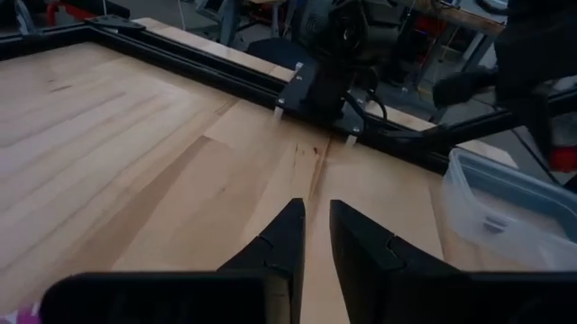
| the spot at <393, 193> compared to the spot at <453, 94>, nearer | the spot at <453, 94> |
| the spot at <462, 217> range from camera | 0.301 m |
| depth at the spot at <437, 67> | 2.740 m |
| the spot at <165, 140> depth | 0.306 m |
